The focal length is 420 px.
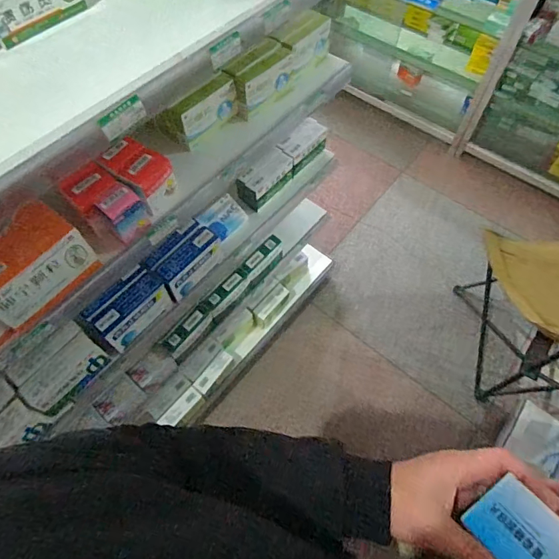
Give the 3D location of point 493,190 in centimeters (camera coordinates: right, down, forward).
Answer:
(95.7, -40.5, 188.4)

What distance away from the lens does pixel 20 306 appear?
1.872ft

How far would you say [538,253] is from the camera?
130.9 centimetres

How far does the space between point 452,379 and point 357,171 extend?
97.4cm

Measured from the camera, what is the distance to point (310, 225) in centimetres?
130.5

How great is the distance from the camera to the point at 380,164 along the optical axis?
6.545ft

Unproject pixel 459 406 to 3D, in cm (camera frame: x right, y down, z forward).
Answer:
(61.5, 42.4, 153.9)

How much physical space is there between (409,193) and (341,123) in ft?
1.696

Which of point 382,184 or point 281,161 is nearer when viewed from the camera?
point 281,161

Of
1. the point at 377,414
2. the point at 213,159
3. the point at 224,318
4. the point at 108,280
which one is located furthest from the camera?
the point at 377,414

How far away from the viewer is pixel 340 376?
1.567 m

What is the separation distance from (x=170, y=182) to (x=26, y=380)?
45.2 centimetres

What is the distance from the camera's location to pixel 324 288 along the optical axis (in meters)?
1.665

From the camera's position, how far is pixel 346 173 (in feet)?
6.377

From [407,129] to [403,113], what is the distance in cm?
10.5

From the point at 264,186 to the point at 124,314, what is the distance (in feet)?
1.397

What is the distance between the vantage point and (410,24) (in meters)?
1.791

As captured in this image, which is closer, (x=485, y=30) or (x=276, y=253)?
(x=276, y=253)

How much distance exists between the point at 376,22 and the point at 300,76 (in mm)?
1440

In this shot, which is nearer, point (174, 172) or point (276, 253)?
point (174, 172)

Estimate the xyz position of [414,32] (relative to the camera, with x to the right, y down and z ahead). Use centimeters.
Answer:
(62.2, -113.4, 183.1)

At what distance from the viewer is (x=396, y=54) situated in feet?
6.170

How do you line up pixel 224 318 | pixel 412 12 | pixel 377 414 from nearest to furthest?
pixel 224 318 → pixel 377 414 → pixel 412 12
